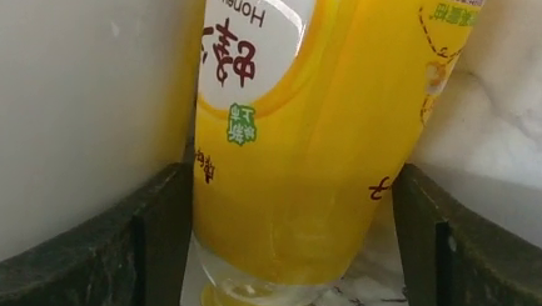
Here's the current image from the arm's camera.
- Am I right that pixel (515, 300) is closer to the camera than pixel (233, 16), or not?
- yes
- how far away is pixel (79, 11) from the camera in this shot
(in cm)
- 10.6 centimetres
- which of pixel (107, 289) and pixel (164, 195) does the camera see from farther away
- pixel (164, 195)
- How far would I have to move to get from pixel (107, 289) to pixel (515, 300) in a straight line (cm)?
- 5.9 centimetres
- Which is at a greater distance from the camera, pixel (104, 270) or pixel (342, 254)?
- pixel (342, 254)
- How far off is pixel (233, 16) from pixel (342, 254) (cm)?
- 6.4 centimetres
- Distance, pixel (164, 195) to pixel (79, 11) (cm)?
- 4.2 centimetres
